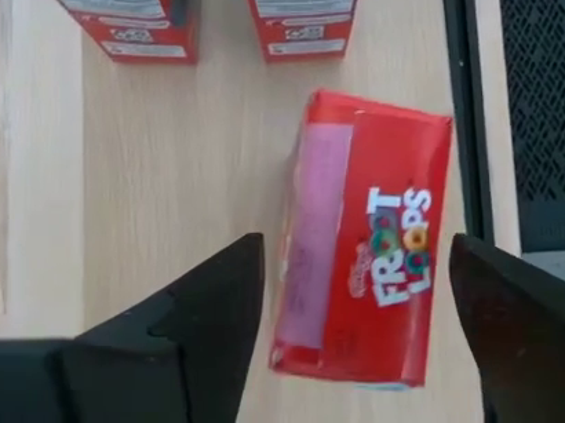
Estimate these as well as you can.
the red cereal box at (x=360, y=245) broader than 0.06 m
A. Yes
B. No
B. No
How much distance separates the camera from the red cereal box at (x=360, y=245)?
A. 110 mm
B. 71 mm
A. 110 mm
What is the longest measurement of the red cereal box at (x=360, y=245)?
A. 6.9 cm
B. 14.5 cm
A. 6.9 cm
